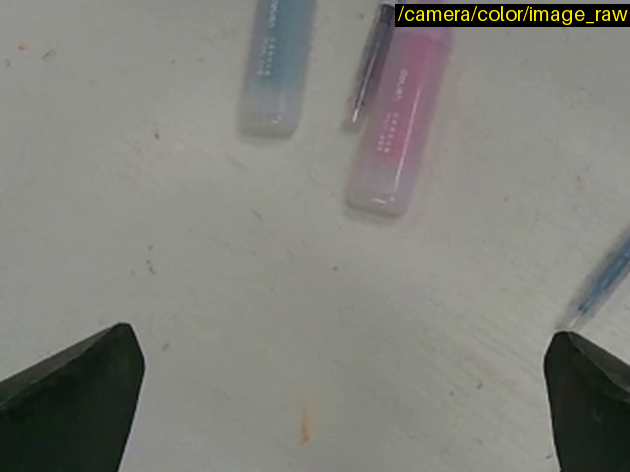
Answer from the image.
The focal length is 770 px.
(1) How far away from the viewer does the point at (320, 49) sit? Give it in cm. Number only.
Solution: 32.6
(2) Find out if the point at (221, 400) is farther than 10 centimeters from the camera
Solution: Yes.
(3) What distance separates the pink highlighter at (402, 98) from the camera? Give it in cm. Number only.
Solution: 30.1
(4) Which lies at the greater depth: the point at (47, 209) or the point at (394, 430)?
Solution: point at (47, 209)
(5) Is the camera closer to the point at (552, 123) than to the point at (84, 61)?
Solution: Yes.
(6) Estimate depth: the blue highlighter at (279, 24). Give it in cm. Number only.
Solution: 32.0
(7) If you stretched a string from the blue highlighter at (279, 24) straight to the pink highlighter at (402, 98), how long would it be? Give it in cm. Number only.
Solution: 6.2
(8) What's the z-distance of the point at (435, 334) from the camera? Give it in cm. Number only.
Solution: 28.3
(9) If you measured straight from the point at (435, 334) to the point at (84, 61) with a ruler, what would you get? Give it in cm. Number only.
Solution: 19.4
